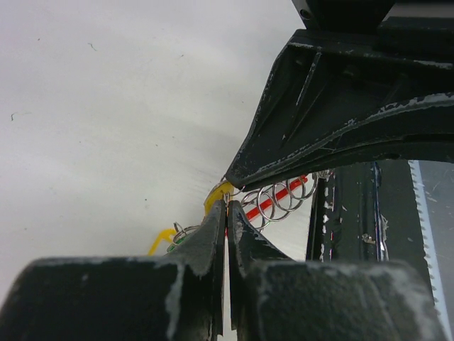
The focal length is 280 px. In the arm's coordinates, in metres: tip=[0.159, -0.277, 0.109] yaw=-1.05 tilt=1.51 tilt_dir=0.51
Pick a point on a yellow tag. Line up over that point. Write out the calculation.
Yellow tag: pixel (224, 187)
Going straight down, the gripper lands at: (204, 262)
Offset right in the picture ≈ -0.001 m
Offset up in the picture ≈ 0.013 m
Picture right, in the arm's axes = (cos(yaw), sin(yaw)) = (cos(-1.05), sin(-1.05)) = (0.498, -0.867)
Picture up, in the arm's axes = (-sin(yaw), cos(yaw)) = (0.867, 0.498)
Move = offset right × picture right + offset up × picture up = -0.001 × (0.498, -0.867) + 0.013 × (0.867, 0.498) = (0.011, 0.007) m
Target = tip + move = (0.159, -0.277) + (0.011, 0.007) = (0.170, -0.270) m
Length of the move = √(0.011² + 0.007²) = 0.013 m
Already lined up (within 0.02 m)? 0.013 < 0.02, so yes
